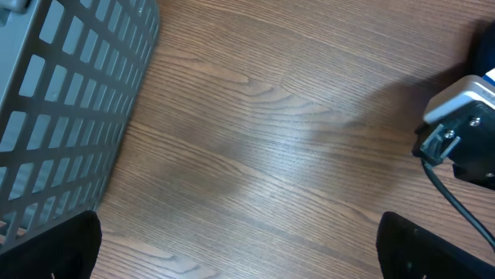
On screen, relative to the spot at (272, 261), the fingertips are higher.
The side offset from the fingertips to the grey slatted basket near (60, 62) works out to 4.8 inches left.
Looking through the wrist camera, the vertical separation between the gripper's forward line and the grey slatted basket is 1.4 inches up.
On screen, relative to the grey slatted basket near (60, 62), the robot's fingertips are lower.
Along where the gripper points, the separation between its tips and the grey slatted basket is 4.5 inches.
